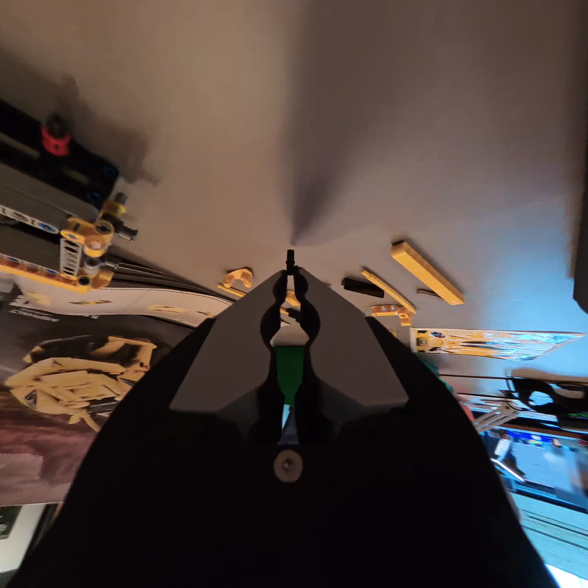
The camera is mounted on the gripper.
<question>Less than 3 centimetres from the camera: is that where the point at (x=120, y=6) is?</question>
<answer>No</answer>
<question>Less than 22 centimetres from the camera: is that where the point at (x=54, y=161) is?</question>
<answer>Yes</answer>
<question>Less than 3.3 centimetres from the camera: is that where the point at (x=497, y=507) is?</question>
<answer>No</answer>
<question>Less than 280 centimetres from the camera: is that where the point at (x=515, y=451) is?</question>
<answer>No</answer>
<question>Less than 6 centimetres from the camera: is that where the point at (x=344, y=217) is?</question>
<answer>No</answer>
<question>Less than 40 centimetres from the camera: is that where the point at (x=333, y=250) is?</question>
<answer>Yes</answer>
